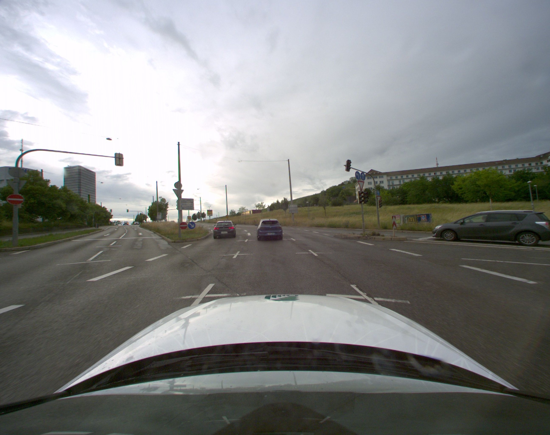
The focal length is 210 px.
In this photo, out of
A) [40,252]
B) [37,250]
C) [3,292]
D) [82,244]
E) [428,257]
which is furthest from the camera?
[82,244]

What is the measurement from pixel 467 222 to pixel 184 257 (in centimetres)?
1433

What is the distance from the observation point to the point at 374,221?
2398 centimetres

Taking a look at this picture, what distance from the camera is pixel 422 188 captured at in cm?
6376

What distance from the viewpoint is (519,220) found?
9.56 metres

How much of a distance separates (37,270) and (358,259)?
35.1 feet

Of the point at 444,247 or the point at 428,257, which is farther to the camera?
the point at 444,247

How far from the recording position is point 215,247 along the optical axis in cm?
1151

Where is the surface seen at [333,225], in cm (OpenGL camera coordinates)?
(697, -112, -2621)

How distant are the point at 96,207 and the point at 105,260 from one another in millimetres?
93401

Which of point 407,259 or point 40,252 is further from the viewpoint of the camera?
point 40,252

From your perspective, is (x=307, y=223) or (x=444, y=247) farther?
(x=307, y=223)

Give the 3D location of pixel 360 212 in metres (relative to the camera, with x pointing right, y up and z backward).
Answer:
(17.23, 0.89, -43.58)

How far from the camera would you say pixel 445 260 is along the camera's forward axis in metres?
6.33

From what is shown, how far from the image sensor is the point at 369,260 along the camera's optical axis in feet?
21.9

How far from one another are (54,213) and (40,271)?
50646 mm

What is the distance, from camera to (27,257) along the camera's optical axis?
901 centimetres

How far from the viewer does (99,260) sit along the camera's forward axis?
8332mm

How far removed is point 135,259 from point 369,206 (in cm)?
5305

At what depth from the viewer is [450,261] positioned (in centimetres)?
612

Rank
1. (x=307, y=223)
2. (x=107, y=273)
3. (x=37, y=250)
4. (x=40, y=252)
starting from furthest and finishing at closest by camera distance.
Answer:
(x=307, y=223)
(x=37, y=250)
(x=40, y=252)
(x=107, y=273)

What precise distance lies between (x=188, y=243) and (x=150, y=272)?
8294 mm

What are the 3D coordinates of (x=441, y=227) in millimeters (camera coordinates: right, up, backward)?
(9405, -647, -11872)
